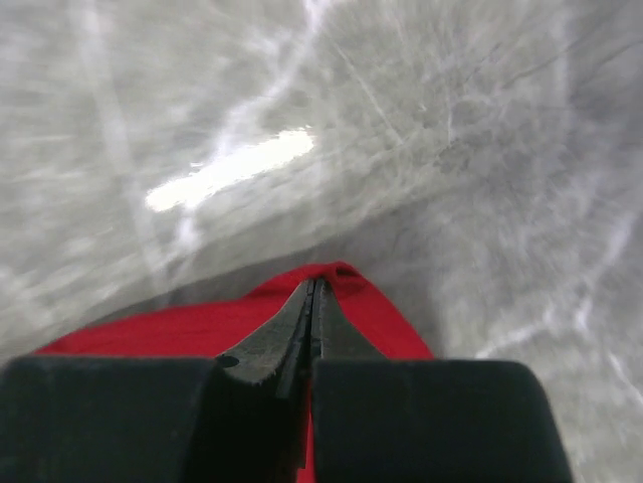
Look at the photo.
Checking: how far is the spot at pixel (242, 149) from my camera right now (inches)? 8 in
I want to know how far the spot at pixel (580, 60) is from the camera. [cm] 16 cm
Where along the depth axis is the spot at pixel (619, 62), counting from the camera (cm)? 16 cm
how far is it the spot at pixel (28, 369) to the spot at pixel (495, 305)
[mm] 207 mm
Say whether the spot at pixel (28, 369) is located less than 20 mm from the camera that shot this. no
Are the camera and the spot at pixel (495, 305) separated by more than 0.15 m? yes
